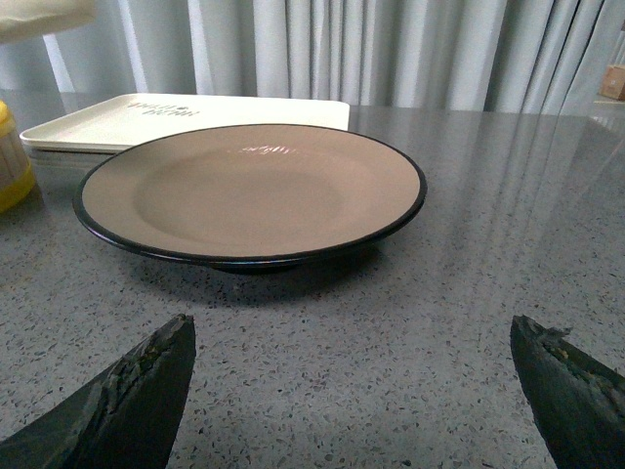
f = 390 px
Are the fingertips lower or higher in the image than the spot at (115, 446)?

The fingertips are higher in the image.

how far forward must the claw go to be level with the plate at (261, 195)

The plate at (261, 195): 7.8 in.

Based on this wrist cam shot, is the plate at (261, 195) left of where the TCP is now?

yes

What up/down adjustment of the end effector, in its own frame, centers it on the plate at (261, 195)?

It's 2.0 in down in the gripper's frame.

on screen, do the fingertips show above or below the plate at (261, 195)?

In the frame, the fingertips are below the plate at (261, 195).

